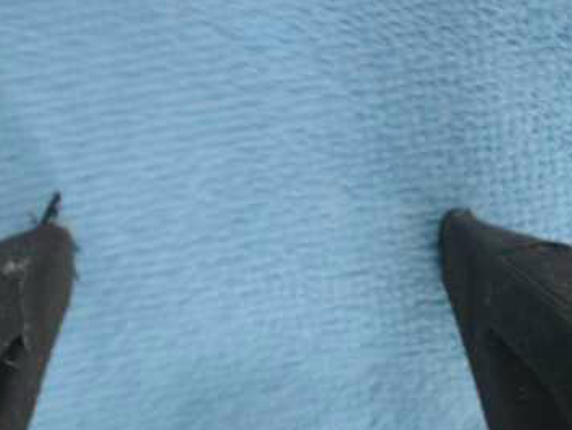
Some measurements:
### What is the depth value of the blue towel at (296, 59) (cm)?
14 cm.

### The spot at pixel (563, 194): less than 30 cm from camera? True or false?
True.

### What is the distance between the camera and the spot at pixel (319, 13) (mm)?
137 mm.

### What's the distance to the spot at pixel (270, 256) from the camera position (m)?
0.15 m.

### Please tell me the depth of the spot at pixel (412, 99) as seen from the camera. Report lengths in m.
0.14 m.

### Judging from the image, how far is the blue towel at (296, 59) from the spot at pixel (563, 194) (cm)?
4 cm.

